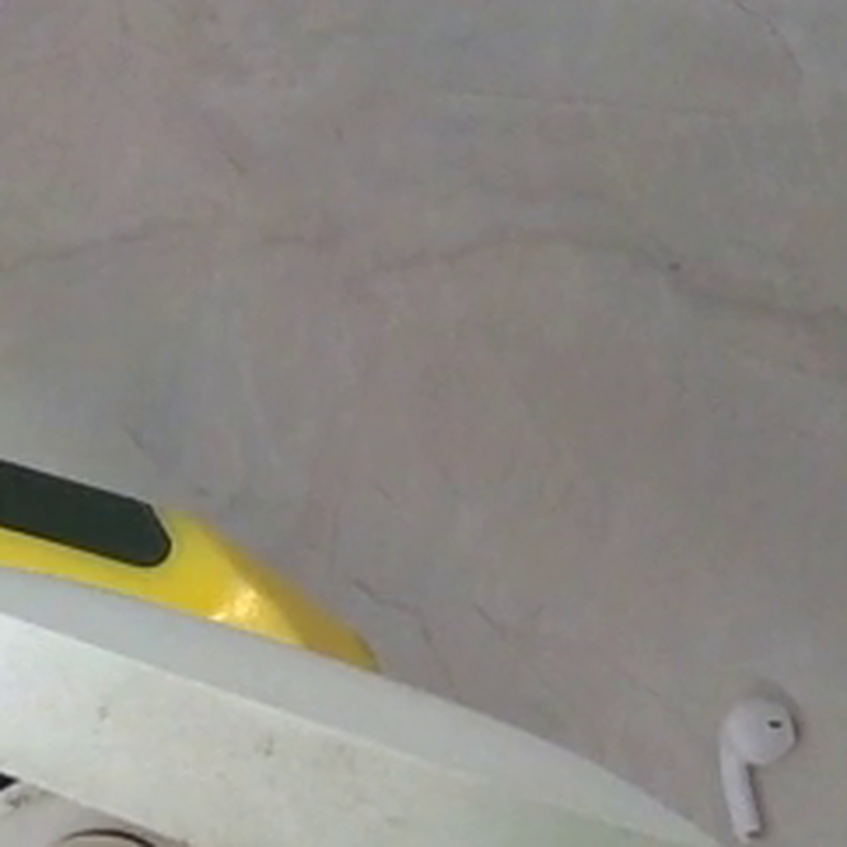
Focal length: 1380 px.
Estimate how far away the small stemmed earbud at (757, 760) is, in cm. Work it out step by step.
Physical span ≈ 3.3 cm
Edges: (757, 694), (757, 838)
Span in pixels = 838 - 694 = 144 px
Distance from the camera = focal length · physical span / span in pixels = 1380 · 3.3 / 144 = 31.6 cm
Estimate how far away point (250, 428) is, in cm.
44.1
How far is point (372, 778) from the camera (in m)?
0.067
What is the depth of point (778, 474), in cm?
34.7
